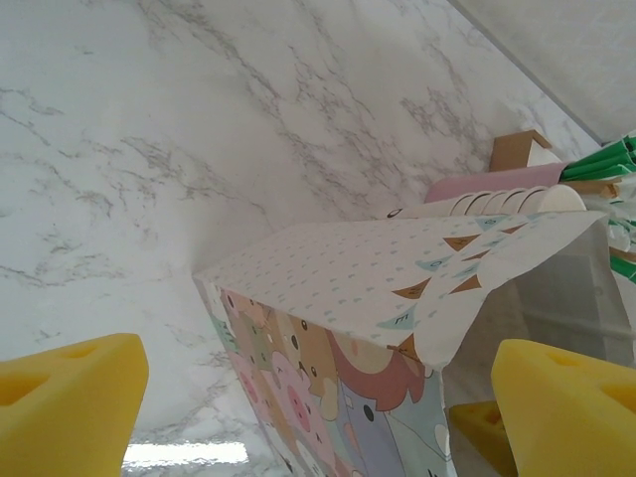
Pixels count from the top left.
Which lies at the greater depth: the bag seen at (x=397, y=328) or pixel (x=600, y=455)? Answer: bag seen at (x=397, y=328)
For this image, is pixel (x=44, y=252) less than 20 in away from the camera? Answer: Yes
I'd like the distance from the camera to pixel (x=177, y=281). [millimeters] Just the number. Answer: 322
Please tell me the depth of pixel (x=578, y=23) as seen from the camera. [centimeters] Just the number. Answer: 53.2
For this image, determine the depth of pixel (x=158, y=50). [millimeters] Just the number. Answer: 312
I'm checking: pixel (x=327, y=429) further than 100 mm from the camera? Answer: Yes
